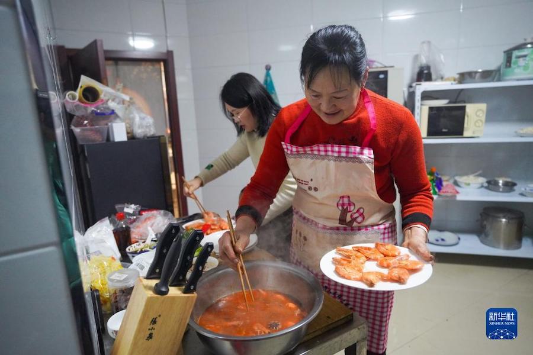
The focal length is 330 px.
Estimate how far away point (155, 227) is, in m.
1.434
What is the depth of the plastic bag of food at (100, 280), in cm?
94.8
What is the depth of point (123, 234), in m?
1.323
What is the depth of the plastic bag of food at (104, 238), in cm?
121.6
